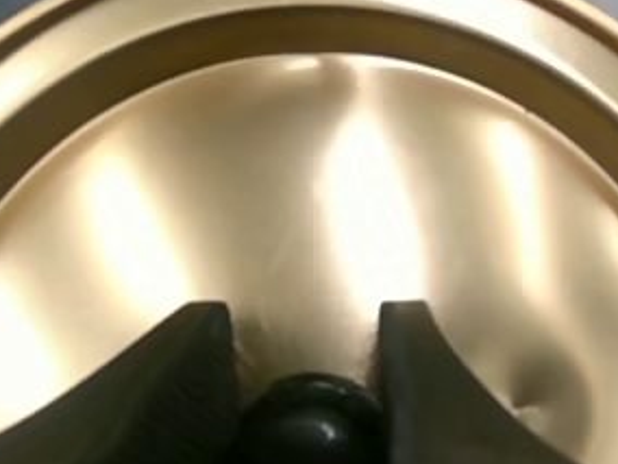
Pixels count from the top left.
Let me know the depth of the lid at pixel <338, 168>. Round it. Tell me briefly.
The depth is 15 centimetres.

Could you estimate how far the surface at <35, 75> is from the camera? Round it. Tell me briefly.
15 centimetres from the camera.

Estimate depth: the surface at <510, 18>. Round it. Tell me briefly.
14 centimetres, roughly.

is the surface at <473, 236> further away than 10 centimetres from cam
Yep

Give me the range from the camera to the surface at <588, 114>. Round it. Tell me briefly.
14 centimetres from the camera.

distance from the lid at pixel <338, 168> to the surface at <447, 5>? Round it. Tell me briefly.
They're about 3 centimetres apart.

Calculate the distance from the surface at <35, 75> to the surface at <246, 171>. Round it. Tell me briefly.
My estimate is 4 centimetres.

Tell me how far into the scene the surface at <188, 133> sits, measured from the camera. Round it. Tell me briefly.
It's about 15 centimetres away.

